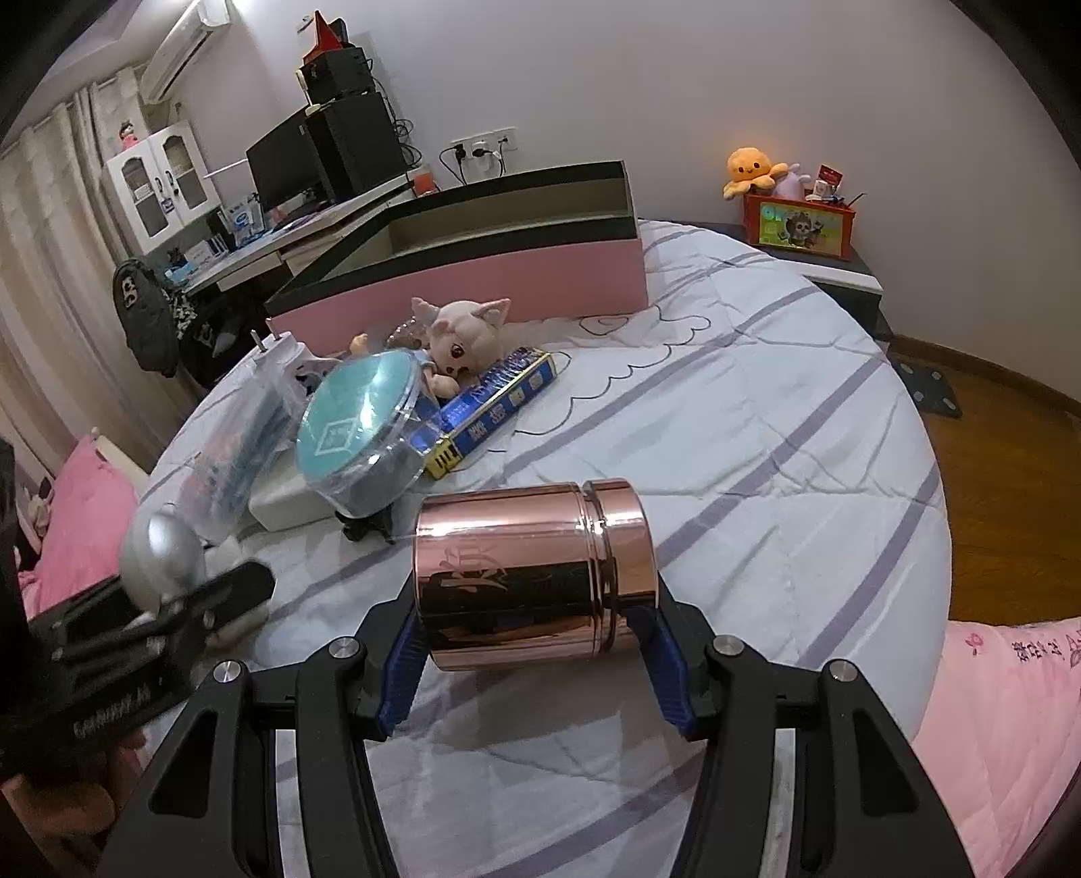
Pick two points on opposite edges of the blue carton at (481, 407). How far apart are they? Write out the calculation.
True size ≈ 2.4 cm
Edges: (465, 389), (499, 428)
Size in the image = √((499 - 465)² + (428 - 389)²) = 52 px
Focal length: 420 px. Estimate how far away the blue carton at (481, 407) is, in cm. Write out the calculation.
Distance from the camera = focal length × true size / size in the image = 420 × 2.4 / 52 = 19.4 cm
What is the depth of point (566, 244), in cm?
20.1
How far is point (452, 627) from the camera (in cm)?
8.6
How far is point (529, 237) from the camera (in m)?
0.202
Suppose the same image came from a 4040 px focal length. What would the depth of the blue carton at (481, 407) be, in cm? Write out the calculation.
Distance from the camera = focal length × true size / size in the image = 4040 × 2.4 / 52 = 186.5 cm
